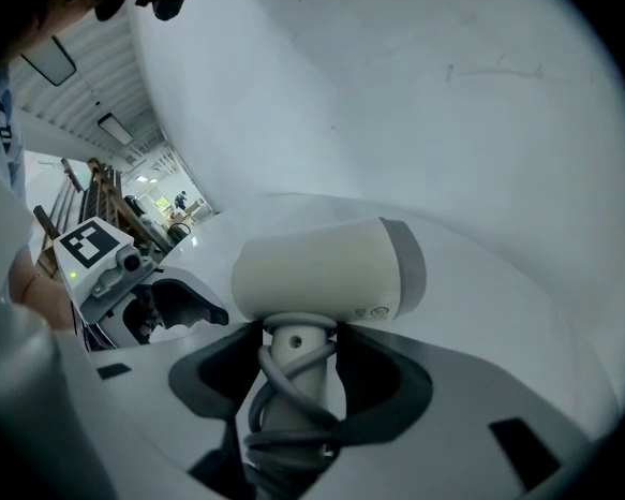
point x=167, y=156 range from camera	284.4 cm.
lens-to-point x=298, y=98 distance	21.0 cm.
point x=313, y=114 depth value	22.1 cm.
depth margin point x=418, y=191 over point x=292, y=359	13.4 cm.
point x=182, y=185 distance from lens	330.6 cm.
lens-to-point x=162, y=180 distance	312.4 cm.
